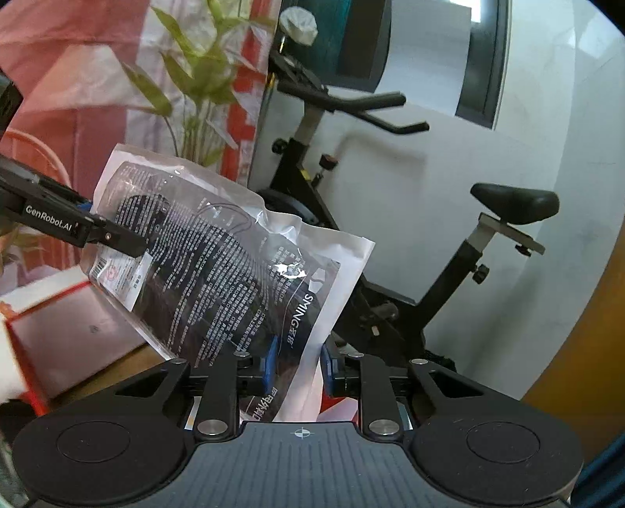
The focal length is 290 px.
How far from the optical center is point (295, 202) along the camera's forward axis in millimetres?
917

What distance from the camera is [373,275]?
45.04 inches

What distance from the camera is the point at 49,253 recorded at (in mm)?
429

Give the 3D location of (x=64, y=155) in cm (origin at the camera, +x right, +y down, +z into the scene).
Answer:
(-42.9, -21.8, 37.5)

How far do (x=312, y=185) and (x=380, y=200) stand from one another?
30.4 centimetres

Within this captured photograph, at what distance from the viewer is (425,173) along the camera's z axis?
924mm

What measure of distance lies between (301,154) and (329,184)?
284mm

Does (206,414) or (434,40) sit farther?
(434,40)

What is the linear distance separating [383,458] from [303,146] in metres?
0.914

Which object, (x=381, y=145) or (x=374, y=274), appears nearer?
(x=381, y=145)

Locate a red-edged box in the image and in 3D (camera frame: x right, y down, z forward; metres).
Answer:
[59,332], at (-0.269, 0.066, 0.242)

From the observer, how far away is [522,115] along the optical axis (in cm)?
67.8

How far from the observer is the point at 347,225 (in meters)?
1.141

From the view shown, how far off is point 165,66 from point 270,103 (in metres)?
0.490

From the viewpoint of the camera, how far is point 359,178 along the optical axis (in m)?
1.055

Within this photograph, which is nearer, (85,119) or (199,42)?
(85,119)

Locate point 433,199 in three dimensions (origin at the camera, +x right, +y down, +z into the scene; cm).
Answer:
(48.0, -26.5, 93.8)

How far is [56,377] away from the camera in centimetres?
22.5
